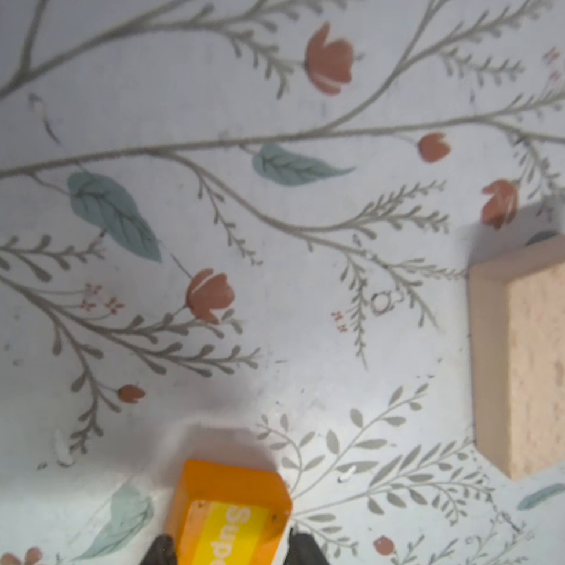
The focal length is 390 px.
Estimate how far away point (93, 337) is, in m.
0.09
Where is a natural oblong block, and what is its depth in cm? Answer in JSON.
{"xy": [542, 291], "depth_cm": 9.4}
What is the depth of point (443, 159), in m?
0.09
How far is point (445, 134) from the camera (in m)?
0.09
